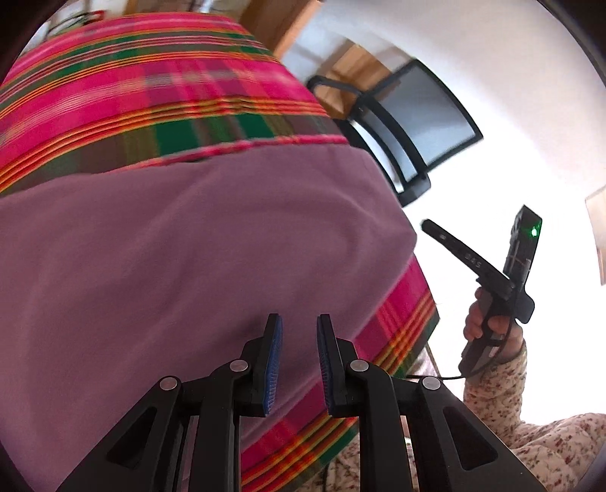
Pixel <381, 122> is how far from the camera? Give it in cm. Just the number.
83
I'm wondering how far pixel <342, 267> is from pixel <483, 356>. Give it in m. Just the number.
0.21
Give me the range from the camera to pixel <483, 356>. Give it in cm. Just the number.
19
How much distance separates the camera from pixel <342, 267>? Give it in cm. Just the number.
18
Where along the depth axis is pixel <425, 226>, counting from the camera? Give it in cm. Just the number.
24
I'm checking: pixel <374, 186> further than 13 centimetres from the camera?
Yes
